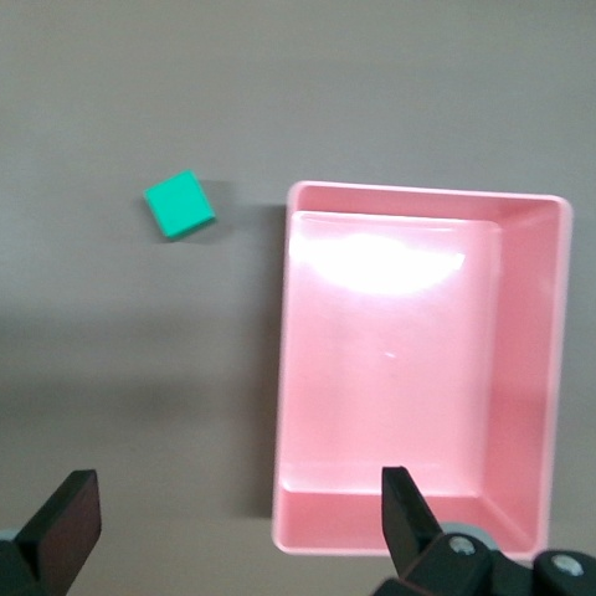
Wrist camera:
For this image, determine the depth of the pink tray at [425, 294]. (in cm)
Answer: Somewhere near 50.7 cm.
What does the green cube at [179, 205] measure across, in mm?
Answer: Roughly 50 mm.
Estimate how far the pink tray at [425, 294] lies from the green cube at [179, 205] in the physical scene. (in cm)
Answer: My estimate is 26.8 cm.
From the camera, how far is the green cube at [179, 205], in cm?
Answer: It's about 44.3 cm away.
